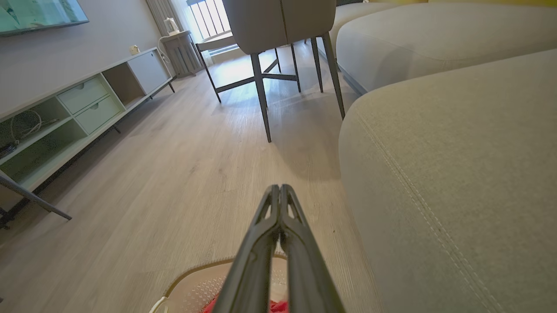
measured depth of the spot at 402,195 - 11 in
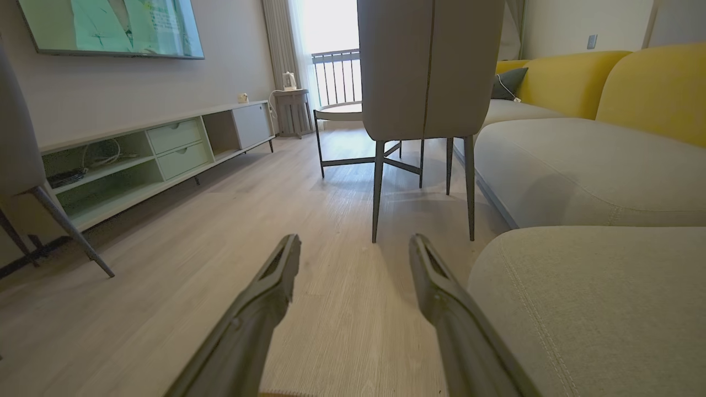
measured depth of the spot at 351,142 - 114 in
